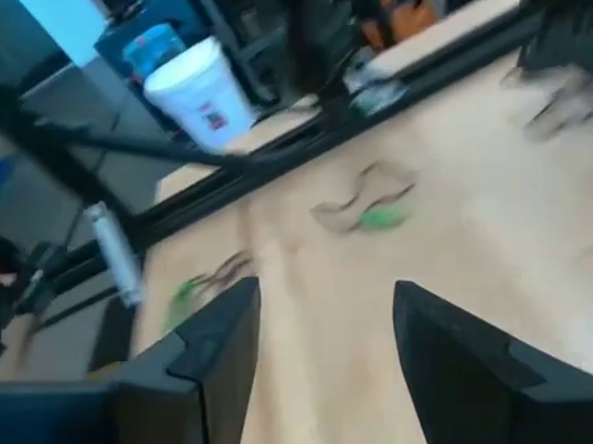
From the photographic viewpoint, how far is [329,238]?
1.613ft

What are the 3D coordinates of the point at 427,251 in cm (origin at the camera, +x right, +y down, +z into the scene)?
(12.8, 2.9, 41.7)

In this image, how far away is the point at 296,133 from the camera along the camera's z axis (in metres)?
0.64

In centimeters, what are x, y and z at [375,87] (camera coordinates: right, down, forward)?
(11.2, -19.2, 60.7)

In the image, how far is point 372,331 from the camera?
38.7cm

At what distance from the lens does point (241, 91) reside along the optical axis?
8.164 feet

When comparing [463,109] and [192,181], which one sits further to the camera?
[192,181]

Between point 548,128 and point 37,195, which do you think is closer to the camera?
point 548,128

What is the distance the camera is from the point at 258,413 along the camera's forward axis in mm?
386

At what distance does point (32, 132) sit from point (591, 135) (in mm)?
624

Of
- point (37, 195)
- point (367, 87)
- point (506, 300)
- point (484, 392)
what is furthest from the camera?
point (37, 195)

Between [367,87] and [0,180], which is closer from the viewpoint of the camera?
[367,87]

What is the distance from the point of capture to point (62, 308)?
239.8 centimetres

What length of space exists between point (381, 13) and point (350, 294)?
1803 mm

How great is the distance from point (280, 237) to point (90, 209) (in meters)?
0.29

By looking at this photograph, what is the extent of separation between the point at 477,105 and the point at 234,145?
39.6 cm

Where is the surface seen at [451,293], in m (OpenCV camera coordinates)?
(0.136, 0.063, 0.375)

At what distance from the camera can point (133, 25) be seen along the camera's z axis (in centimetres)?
234.0

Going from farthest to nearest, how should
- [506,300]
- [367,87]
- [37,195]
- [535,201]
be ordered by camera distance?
[37,195]
[367,87]
[535,201]
[506,300]

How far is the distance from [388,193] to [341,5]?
23.7 centimetres

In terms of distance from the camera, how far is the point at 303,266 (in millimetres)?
482

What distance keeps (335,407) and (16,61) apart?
17.261 ft

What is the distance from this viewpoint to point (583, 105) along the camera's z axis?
1.464ft
